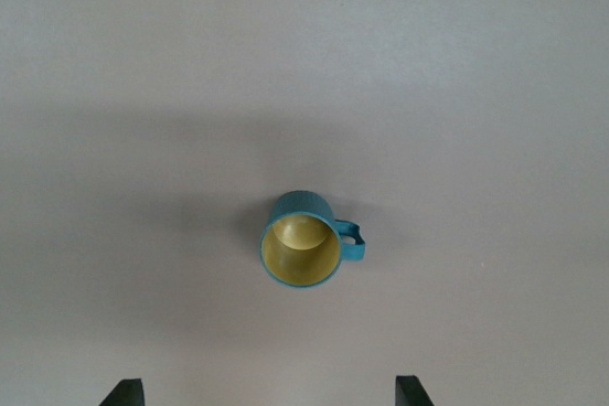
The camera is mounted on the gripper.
tool tip to the cup, distance please
Answer:
354 mm, roughly.
